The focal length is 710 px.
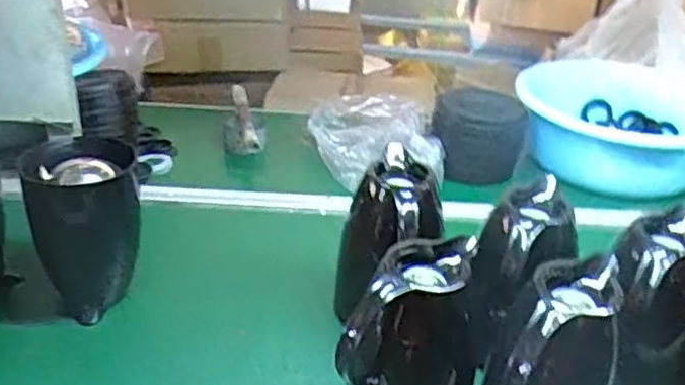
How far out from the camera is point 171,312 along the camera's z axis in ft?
3.17

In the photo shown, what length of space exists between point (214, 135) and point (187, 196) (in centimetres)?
14.9

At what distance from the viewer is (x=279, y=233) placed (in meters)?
1.12

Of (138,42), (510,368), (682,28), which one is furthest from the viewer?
(682,28)

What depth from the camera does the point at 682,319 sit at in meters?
0.76

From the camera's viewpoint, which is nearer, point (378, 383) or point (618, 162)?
point (378, 383)

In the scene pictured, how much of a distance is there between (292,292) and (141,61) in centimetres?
95.7

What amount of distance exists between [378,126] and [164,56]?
0.67 m

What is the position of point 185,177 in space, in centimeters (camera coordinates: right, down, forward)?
(-26.9, -2.5, 122.4)

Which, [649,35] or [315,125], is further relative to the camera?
[649,35]

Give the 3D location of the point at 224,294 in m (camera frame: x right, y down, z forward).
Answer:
(-0.171, 0.148, 1.034)

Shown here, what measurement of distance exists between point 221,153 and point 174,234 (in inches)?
7.11

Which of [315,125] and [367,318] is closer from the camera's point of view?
[367,318]

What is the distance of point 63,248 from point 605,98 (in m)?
1.05

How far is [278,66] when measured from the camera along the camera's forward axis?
1839 millimetres

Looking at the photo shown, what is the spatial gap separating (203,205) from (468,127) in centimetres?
46.5

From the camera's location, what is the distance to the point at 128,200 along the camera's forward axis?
806mm

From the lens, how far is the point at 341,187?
3.825ft

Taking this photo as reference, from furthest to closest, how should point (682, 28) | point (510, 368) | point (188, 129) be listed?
point (682, 28), point (188, 129), point (510, 368)

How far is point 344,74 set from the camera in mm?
2007

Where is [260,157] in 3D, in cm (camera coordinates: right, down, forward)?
(-14.0, -6.0, 122.6)

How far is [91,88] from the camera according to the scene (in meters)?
1.11

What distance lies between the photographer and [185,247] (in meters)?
1.09
